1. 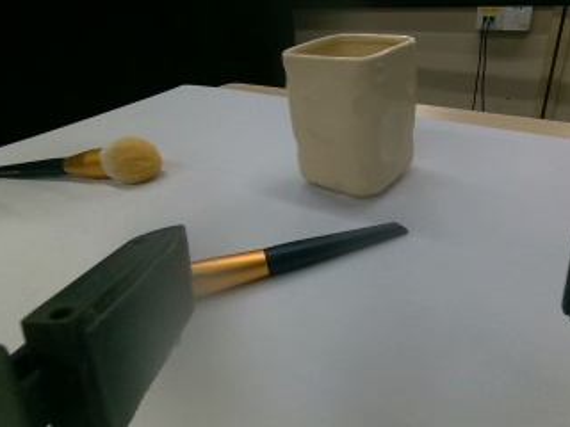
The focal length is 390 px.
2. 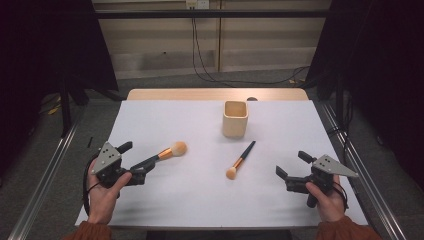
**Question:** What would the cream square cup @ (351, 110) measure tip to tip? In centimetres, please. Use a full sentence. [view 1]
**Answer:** The estimate for the length of the cream square cup @ (351, 110) is 13.5 centimeters.

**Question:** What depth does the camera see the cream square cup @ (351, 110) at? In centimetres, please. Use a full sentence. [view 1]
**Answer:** The z-distance from the camera to the cream square cup @ (351, 110) is 26.4 centimeters.

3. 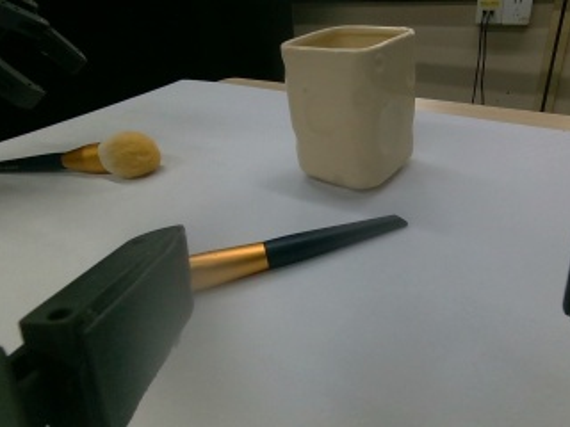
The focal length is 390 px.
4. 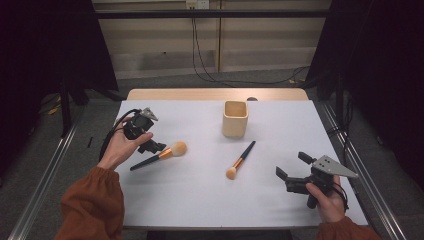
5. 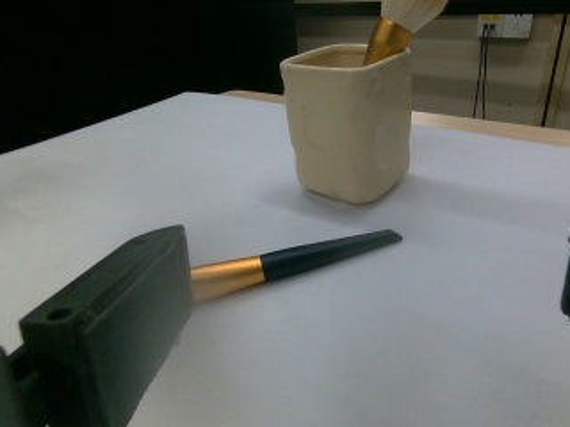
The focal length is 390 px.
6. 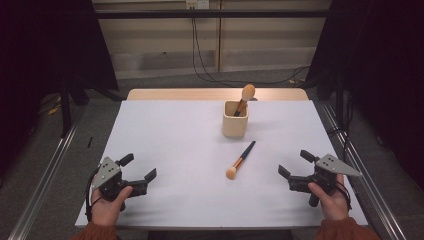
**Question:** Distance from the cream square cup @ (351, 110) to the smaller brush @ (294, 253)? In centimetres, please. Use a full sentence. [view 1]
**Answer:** The direct distance between the smaller brush @ (294, 253) and the cream square cup @ (351, 110) works out to 10.4 centimeters.

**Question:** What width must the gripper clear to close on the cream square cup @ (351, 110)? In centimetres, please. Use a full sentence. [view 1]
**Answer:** The true width of the cream square cup @ (351, 110) is 9.6 centimeters.

